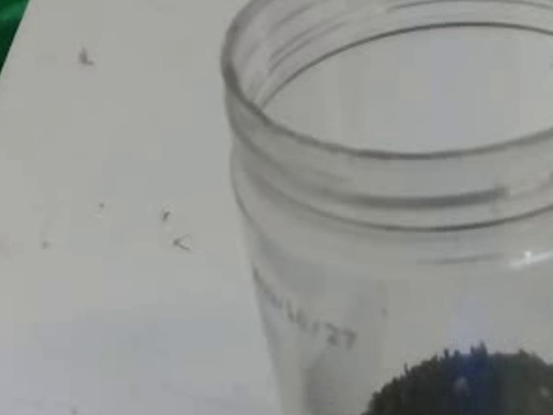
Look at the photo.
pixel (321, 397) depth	0.17 m.
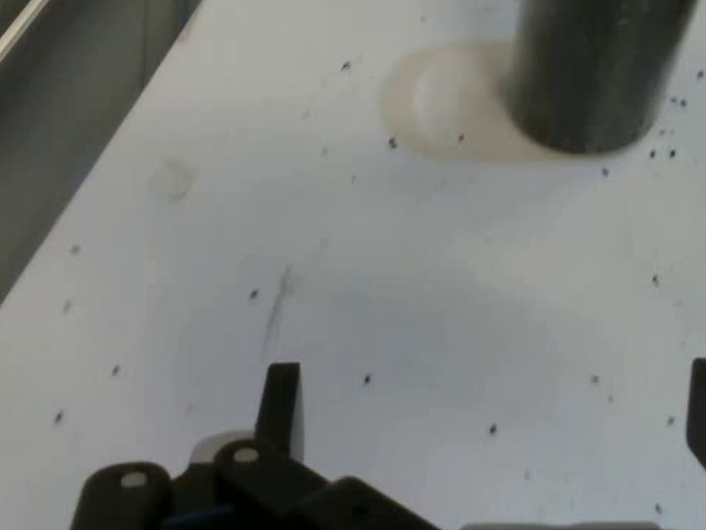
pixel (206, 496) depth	0.13 m.
